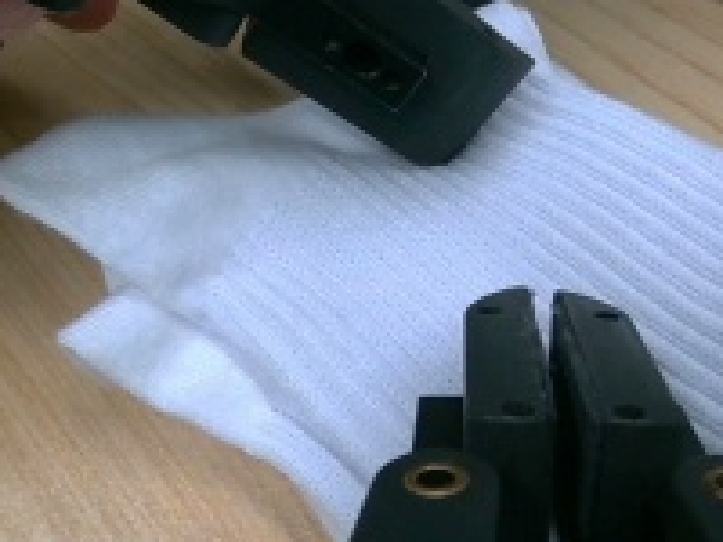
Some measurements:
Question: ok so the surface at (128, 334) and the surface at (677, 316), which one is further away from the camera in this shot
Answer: The surface at (128, 334).

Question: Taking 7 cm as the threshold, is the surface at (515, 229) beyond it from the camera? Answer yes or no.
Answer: Yes.

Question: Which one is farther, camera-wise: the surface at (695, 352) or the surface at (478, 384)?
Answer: The surface at (695, 352).

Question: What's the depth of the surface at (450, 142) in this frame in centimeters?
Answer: About 13.7 cm.

